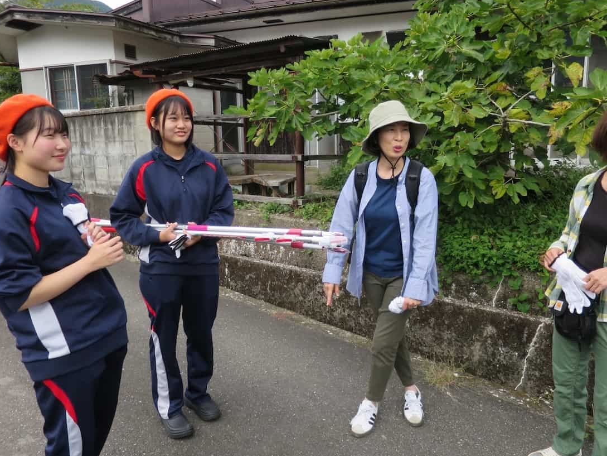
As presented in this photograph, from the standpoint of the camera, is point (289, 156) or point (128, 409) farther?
point (289, 156)

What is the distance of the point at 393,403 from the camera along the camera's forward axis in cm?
314

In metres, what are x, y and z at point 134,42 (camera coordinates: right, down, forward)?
(-3.96, -4.34, 11.15)

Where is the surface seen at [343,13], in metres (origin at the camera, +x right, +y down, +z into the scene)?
(0.78, -4.17, 9.23)

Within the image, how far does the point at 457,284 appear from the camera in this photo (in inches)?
146

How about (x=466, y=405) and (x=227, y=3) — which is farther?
(x=227, y=3)

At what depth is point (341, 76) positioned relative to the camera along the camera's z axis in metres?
4.13

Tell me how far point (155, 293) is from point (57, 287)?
0.89m

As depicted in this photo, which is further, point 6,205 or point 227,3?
point 227,3

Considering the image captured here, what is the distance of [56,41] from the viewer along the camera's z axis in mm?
11608

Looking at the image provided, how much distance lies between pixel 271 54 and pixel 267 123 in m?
1.90

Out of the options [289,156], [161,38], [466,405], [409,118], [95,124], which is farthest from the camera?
[161,38]

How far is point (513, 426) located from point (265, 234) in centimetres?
196

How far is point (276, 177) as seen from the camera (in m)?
7.24

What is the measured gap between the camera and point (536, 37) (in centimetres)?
344

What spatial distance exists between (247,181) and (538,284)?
444cm

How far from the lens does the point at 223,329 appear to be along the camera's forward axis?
4385 mm

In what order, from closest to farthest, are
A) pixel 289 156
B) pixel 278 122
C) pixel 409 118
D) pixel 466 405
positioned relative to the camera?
pixel 409 118, pixel 466 405, pixel 278 122, pixel 289 156

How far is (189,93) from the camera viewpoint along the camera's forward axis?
11.3 m

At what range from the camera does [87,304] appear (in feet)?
6.34

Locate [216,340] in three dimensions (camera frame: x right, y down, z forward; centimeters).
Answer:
(-77, 100, 416)

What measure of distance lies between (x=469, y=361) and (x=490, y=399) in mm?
360

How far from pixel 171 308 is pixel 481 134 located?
2483mm
